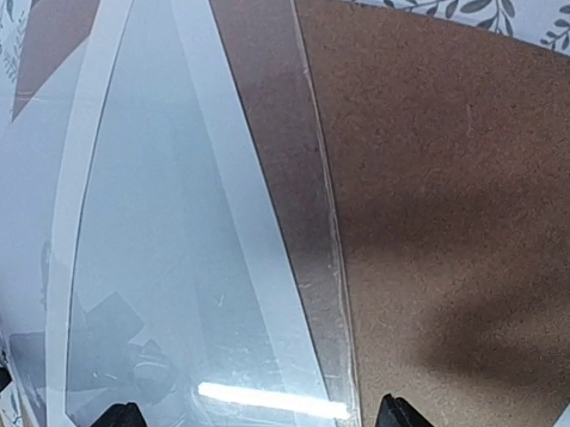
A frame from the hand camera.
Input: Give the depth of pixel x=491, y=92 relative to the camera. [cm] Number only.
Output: 9.2
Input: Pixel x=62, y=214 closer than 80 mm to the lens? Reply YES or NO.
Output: NO
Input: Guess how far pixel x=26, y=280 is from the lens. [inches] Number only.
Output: 9.0
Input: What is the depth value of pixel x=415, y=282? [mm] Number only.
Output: 108
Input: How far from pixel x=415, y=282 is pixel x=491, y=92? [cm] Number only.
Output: 5.5
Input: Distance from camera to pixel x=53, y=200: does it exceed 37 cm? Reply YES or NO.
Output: NO
